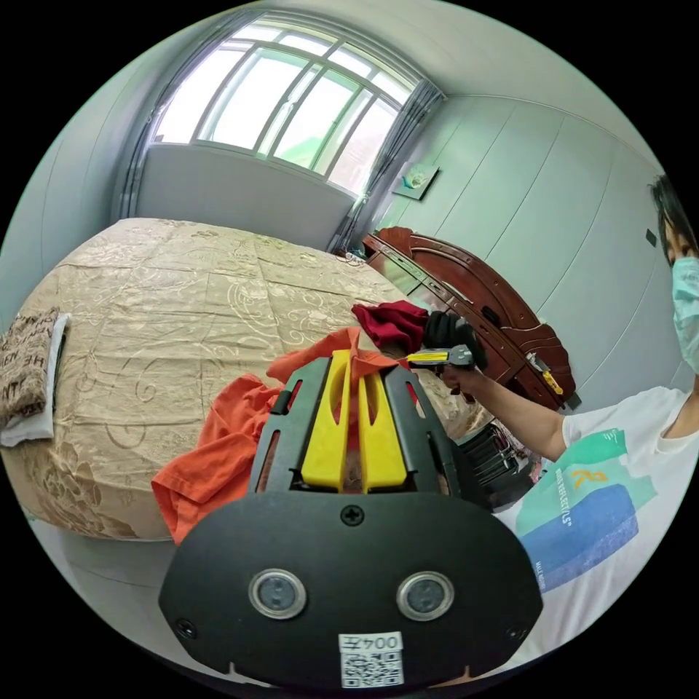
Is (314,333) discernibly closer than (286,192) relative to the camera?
Yes

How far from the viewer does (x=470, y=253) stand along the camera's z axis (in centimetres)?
156.0

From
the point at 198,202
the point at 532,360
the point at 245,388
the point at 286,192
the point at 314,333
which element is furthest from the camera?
the point at 286,192

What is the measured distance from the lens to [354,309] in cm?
117.7

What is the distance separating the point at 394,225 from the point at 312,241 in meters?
1.159

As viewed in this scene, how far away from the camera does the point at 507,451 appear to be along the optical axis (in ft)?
3.078

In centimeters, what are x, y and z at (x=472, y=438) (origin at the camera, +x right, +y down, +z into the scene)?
(75.8, 53.5, 111.2)

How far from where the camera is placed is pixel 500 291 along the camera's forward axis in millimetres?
1363

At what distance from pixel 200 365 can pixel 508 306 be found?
1.904 m

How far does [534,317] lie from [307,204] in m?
2.774

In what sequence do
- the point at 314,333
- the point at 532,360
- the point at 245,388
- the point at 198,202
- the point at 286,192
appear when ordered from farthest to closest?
the point at 286,192
the point at 198,202
the point at 532,360
the point at 314,333
the point at 245,388

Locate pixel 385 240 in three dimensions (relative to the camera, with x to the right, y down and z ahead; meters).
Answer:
(0.399, -1.438, 2.315)

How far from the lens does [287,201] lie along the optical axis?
2047 mm

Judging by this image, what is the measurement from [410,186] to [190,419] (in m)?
3.083

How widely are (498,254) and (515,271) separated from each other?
0.739 ft

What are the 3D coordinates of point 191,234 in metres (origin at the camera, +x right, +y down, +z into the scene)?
(-1.147, -0.852, 1.008)

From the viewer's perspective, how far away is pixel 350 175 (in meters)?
2.170

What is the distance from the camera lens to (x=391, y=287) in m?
1.867

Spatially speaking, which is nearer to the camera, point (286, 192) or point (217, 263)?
point (217, 263)

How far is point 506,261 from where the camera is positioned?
1.347m

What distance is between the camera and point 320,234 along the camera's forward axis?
2579mm

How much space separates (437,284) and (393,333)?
1006 millimetres

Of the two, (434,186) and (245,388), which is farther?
(434,186)
